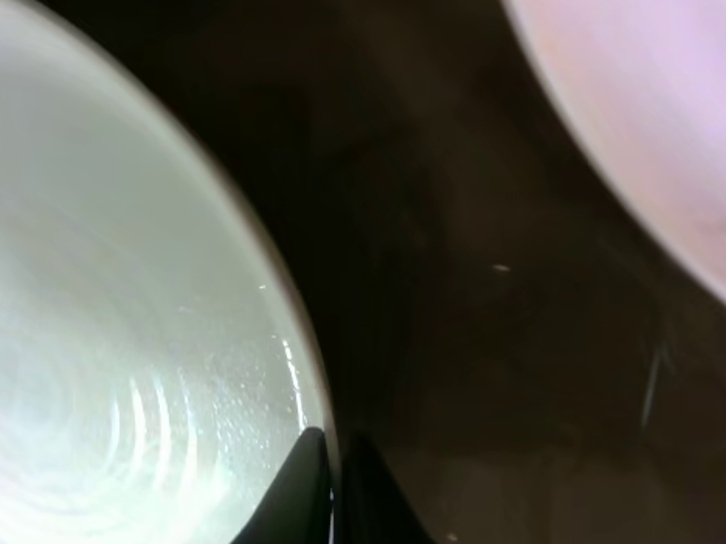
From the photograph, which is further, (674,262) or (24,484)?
(24,484)

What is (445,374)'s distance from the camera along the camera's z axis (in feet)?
0.326

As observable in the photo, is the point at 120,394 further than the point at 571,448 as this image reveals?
Yes

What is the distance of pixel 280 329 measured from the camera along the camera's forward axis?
0.104 meters

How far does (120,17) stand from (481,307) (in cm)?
9.1

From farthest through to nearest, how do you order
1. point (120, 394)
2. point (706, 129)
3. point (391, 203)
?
point (120, 394) > point (391, 203) > point (706, 129)

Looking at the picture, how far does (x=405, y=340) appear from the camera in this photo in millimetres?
100

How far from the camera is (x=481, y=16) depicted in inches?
3.23

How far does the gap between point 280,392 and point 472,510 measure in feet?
0.154

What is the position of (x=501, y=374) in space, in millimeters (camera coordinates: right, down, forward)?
(26, 19, 96)

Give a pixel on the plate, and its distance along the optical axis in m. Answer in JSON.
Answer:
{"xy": [76, 302], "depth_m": 0.117}

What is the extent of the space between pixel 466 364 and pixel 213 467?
0.066m

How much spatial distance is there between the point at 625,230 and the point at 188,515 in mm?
119

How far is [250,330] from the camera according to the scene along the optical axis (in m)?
0.106

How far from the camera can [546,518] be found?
0.333ft

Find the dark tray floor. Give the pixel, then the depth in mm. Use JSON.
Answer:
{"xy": [464, 302], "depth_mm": 95}

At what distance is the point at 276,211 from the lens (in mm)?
100

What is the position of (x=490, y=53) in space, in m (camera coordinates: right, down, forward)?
(0.021, -0.036, 0.083)

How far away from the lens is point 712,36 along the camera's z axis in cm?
7.2
